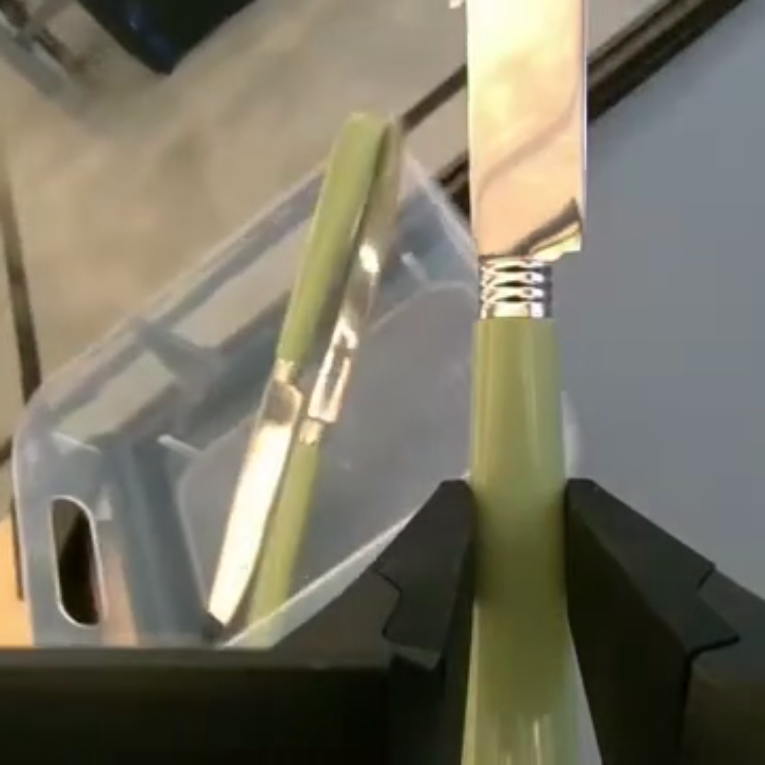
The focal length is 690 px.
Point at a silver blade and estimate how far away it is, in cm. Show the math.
Location: (540, 215)
Opposite edges: (470, 129), (585, 129)
Size in the image = 585 - 470 = 115 px
Real size ≈ 1.7 cm
Depth = focal length · real size / size in the image = 690 · 1.7 / 115 = 10.2 cm
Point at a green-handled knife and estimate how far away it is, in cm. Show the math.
Location: (332, 294)
Opposite edges: (244, 603), (383, 119)
Size in the image = √((383 - 244)² + (603 - 119)²) = 504 px
Real size ≈ 19.1 cm
Depth = focal length · real size / size in the image = 690 · 19.1 / 504 = 26.1 cm
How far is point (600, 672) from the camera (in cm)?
8.2
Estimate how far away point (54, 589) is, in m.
0.26
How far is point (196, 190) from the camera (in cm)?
197.1
